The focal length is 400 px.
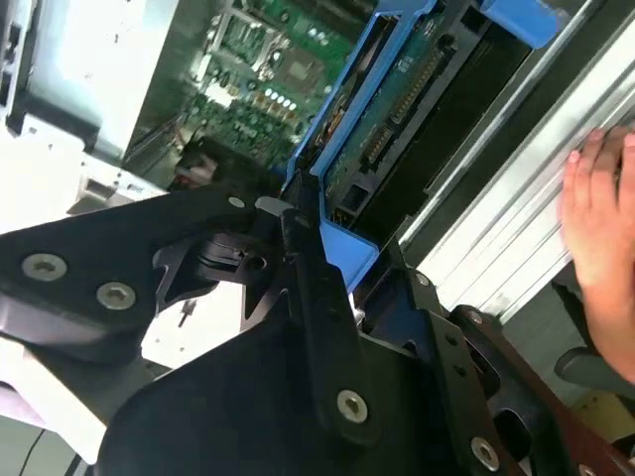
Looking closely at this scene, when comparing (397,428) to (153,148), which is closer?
(397,428)

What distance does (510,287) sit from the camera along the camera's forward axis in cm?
57.4

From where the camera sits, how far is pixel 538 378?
10.0 cm

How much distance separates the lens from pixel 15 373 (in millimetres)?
63

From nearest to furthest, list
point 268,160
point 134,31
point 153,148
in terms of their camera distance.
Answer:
point 134,31 < point 153,148 < point 268,160

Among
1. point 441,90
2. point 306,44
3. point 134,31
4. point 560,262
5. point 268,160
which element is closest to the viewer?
point 441,90

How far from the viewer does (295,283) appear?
0.284ft

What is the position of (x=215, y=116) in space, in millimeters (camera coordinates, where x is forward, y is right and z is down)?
(436, -111, -133)

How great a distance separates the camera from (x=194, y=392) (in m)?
0.061

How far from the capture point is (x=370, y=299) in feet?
0.420

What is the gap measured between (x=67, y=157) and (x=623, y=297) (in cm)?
65.1

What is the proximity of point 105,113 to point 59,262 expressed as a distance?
27.6 centimetres

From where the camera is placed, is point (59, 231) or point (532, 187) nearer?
point (59, 231)

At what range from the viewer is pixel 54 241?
0.070 metres

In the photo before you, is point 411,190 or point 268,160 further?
point 268,160

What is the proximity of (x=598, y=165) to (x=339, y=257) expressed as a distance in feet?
1.529

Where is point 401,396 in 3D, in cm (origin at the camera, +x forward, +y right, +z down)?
(7.8, 1.7, 3.2)

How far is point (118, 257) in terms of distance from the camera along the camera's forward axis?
0.241 ft

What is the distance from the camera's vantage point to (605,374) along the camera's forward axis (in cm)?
74.3

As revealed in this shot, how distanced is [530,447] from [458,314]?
39mm

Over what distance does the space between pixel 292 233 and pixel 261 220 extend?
0.042ft

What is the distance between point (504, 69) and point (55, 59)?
0.994 ft

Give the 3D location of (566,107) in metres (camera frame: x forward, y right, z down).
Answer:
(0.448, 0.288, -0.148)
